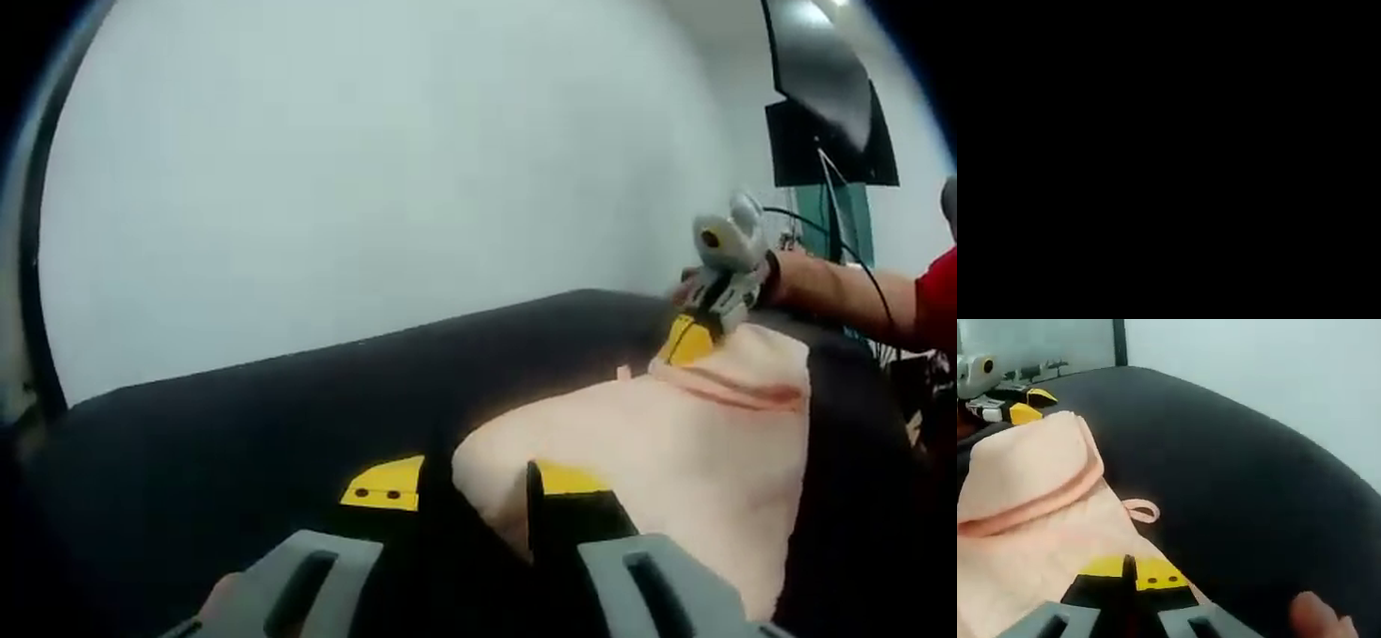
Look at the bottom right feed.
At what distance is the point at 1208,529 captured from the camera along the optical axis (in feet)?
0.490

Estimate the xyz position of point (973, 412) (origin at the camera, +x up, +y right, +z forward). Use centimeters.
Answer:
(9.6, -28.8, 17.4)

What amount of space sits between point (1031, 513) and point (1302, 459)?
1.097 feet

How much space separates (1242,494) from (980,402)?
0.361 m

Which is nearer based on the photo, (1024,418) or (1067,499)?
(1067,499)

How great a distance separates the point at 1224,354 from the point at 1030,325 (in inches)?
31.34

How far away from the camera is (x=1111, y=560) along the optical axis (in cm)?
10.1

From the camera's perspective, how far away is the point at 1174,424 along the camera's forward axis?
0.290m

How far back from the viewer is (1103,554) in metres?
0.120

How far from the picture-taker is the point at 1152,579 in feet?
0.271

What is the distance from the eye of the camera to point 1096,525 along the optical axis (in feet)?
0.455

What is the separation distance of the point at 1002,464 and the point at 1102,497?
0.120m

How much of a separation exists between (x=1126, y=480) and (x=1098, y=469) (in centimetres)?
2.9

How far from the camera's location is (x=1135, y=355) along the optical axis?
2.413 ft

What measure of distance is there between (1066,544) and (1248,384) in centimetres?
45.4

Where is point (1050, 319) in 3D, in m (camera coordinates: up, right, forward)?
(0.690, -0.477, 0.530)

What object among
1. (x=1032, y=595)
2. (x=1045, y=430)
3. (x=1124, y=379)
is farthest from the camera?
(x=1124, y=379)

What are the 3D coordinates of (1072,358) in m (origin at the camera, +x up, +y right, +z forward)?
(0.557, -0.422, 0.710)

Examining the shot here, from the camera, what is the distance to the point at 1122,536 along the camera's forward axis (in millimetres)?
134

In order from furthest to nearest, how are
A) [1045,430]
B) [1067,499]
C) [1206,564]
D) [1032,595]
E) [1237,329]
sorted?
1. [1237,329]
2. [1045,430]
3. [1067,499]
4. [1206,564]
5. [1032,595]

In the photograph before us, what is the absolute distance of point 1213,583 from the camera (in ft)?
0.378

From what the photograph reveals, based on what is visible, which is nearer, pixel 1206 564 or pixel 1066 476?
pixel 1206 564

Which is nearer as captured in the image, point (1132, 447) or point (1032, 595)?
point (1032, 595)
